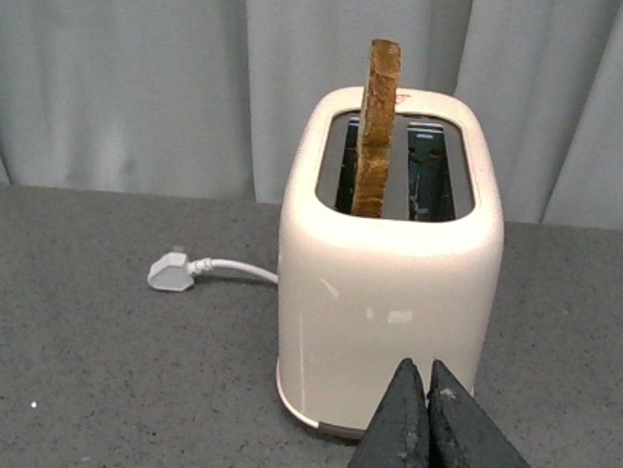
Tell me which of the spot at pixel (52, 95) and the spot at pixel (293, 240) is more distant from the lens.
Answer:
the spot at pixel (52, 95)
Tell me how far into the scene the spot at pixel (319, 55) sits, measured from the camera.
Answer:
57.4 centimeters
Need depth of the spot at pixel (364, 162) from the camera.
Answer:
32.1 centimeters
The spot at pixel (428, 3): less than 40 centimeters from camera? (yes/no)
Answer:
no
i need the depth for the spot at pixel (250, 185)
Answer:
67.2 centimeters
